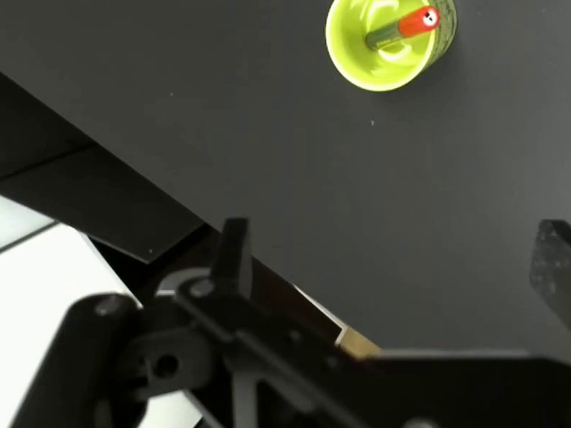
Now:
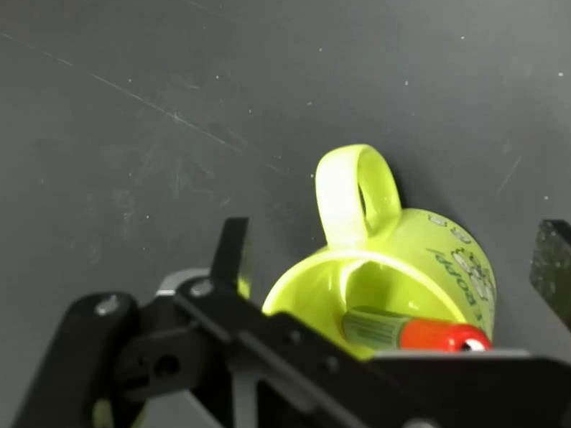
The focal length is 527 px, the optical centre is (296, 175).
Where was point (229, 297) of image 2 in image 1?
on the gripper
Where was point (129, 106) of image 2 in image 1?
out of view
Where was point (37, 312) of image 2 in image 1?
[161, 26]
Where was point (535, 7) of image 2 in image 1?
out of view
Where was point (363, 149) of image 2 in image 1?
out of view
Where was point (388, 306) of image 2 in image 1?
[394, 29]
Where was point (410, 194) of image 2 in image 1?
out of view
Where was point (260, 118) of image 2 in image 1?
out of view
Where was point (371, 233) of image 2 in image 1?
out of view
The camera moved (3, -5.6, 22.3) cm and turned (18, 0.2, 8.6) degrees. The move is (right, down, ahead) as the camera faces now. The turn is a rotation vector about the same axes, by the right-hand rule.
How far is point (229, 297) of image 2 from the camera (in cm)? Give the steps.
In image 1: it moves with the camera, so can't triangulate
Depth ≈ 11.2 cm
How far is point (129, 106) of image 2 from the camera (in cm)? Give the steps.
In image 1: out of view, so can't triangulate
Depth ≈ 34.0 cm
